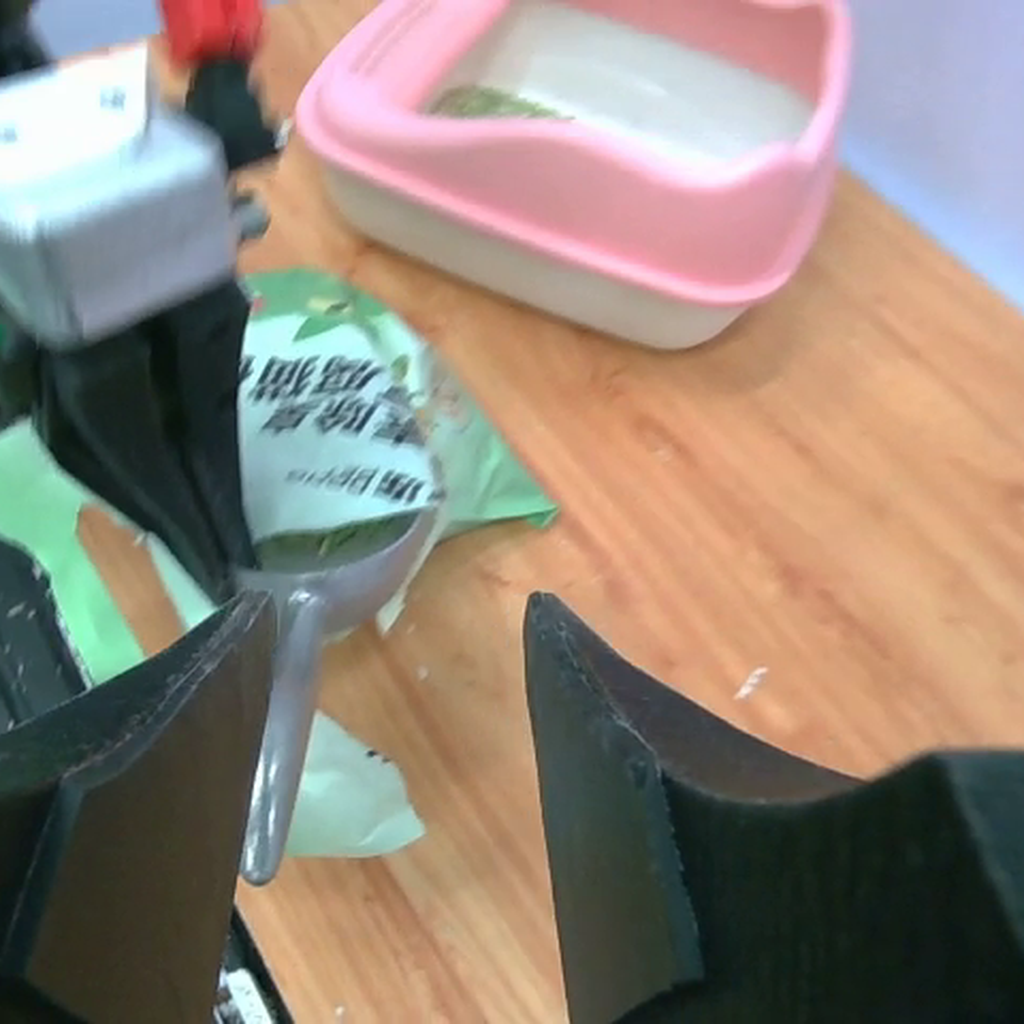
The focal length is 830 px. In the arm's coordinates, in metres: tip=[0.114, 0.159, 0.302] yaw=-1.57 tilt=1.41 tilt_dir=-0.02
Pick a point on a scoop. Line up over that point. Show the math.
Scoop: at (325, 592)
Spot straight below the gripper: (368, 827)
Error right in the picture ≈ -0.018 m
Error up in the picture ≈ 0.056 m
Picture right, in the arm's axes = (cos(yaw), sin(yaw)) = (cos(-1.57), sin(-1.57)) = (0.001, -1.000)
Picture up, in the arm's axes = (-sin(yaw), cos(yaw)) = (1.000, 0.001)
Move = error right × picture right + error up × picture up = -0.018 × (0.001, -1.000) + 0.056 × (1.000, 0.001) = (0.056, 0.018) m
Goal = tip + move = (0.114, 0.159) + (0.056, 0.018) = (0.170, 0.177) m
Length of the move = √(0.056² + 0.018²) = 0.059 m
Lined up already (within 0.02 m)? 0.059 ≥ 0.02, so no
